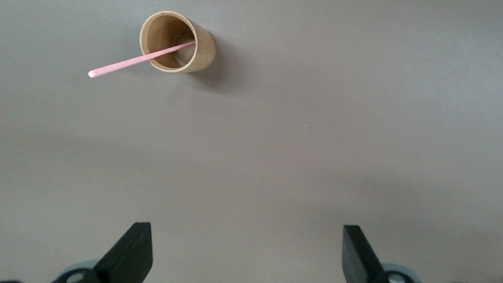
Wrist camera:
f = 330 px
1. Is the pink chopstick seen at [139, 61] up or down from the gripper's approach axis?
up
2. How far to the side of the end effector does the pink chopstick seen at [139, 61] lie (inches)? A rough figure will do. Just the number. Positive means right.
-6
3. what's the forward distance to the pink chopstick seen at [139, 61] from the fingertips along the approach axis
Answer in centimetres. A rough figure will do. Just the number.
28
